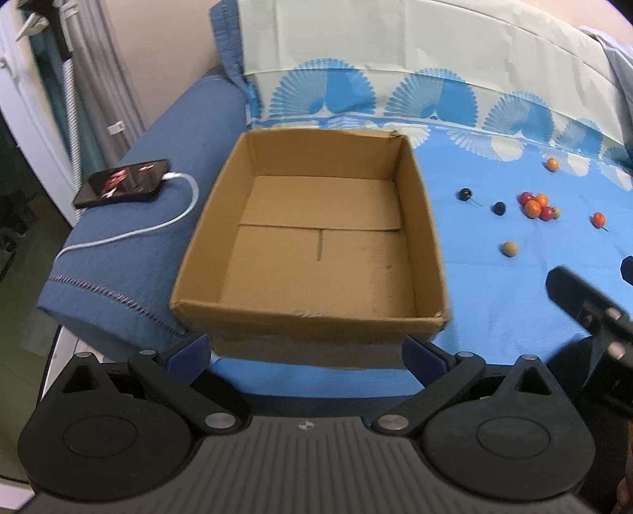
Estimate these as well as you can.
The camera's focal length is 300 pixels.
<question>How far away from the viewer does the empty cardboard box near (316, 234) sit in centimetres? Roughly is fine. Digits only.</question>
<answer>46</answer>
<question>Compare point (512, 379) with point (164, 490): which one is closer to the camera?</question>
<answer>point (164, 490)</answer>
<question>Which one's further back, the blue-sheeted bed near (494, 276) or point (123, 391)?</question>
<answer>blue-sheeted bed near (494, 276)</answer>
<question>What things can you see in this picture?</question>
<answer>There is an open cardboard box, a phone with a white cable, several small fruit-like items, a blue and white patterned cloth, a blue padded armrest and black gripper parts.</answer>
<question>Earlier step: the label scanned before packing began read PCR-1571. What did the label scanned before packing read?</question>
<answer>PCR-1571</answer>
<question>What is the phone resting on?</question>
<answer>The blue padded armrest</answer>
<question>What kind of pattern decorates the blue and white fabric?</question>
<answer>Scalloped fan or shell shapes</answer>
